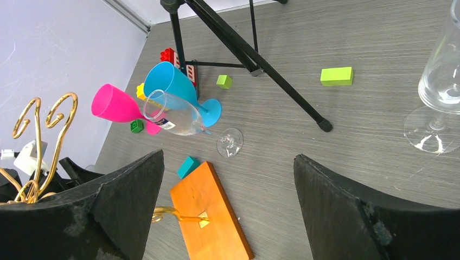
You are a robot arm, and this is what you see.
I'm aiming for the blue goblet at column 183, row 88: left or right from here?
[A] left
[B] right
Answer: [A]
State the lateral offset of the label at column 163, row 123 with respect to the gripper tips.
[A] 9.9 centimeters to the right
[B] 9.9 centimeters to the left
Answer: [B]
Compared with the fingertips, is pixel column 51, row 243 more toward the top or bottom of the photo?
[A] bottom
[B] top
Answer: [A]
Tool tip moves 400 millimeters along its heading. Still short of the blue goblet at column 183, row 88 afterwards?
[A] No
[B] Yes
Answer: [A]
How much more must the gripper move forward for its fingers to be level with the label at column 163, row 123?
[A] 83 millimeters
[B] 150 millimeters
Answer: [B]
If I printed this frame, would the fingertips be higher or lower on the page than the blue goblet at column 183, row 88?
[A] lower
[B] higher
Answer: [A]
